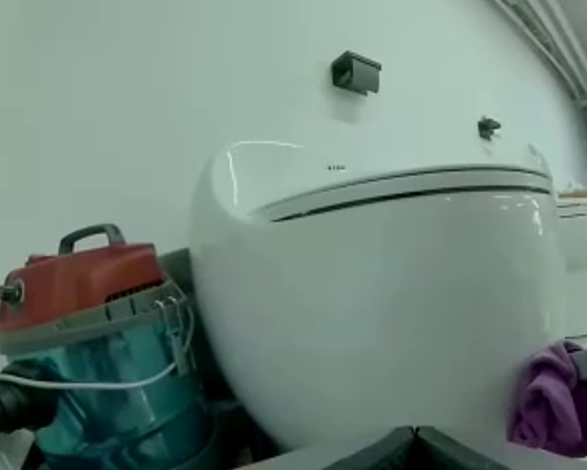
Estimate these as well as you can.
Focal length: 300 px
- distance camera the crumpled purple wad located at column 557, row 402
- The crumpled purple wad located at column 557, row 402 sits about 16.9 centimetres away.
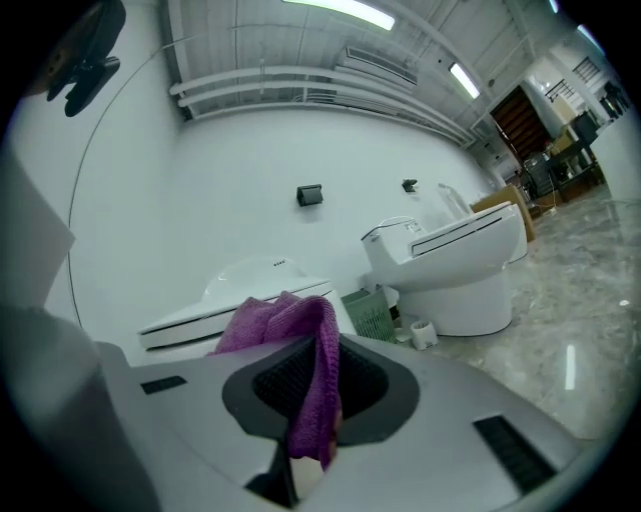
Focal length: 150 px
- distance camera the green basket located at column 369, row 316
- The green basket located at column 369, row 316 sits about 65.5 centimetres away.
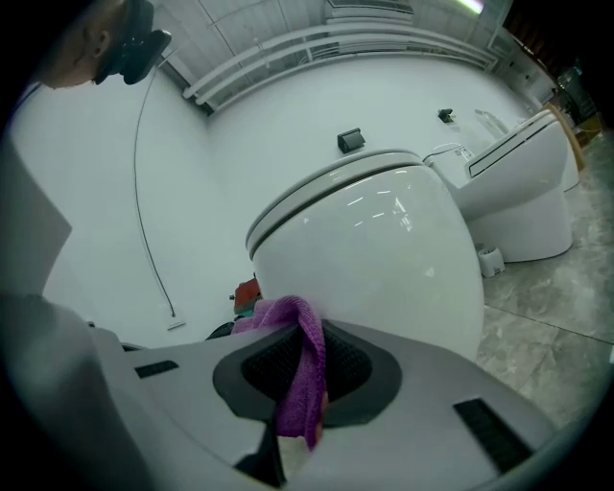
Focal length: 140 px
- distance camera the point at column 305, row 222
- The point at column 305, row 222 sits about 11.9 centimetres away.
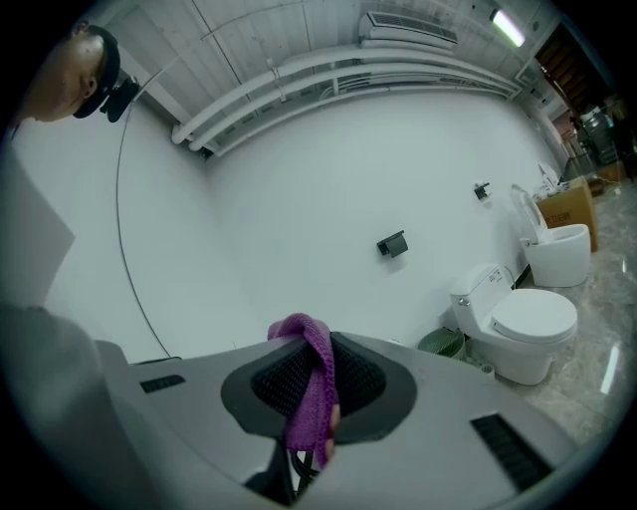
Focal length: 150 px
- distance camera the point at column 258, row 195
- The point at column 258, row 195 sits about 115.1 centimetres away.
